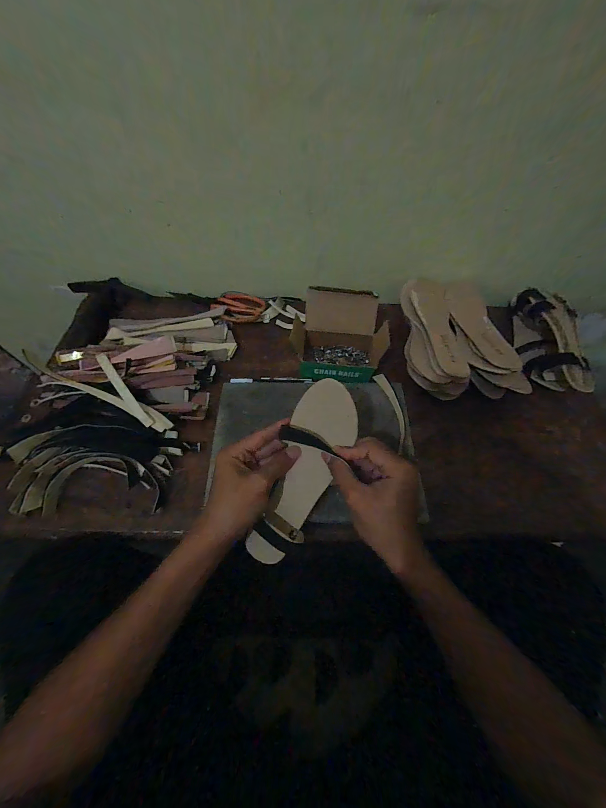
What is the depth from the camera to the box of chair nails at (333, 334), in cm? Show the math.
Edges: (289, 336), (390, 336)
Actual span across the line of sight: about 16.7 cm
Apparent span = 390 - 289 = 101 px
Focal length: about 300 px
Distance from the camera = focal length * actual span / apparent span = 300 * 16.7 / 101 = 49.6 cm
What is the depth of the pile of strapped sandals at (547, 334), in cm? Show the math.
Edges: (533, 287), (561, 391)
Actual span across the line of sight: about 18.8 cm
Apparent span = sqrt((561 - 533)^2 + (391 - 287)^2) = 108 px
Distance from the camera = focal length * actual span / apparent span = 300 * 18.8 / 108 = 52.2 cm
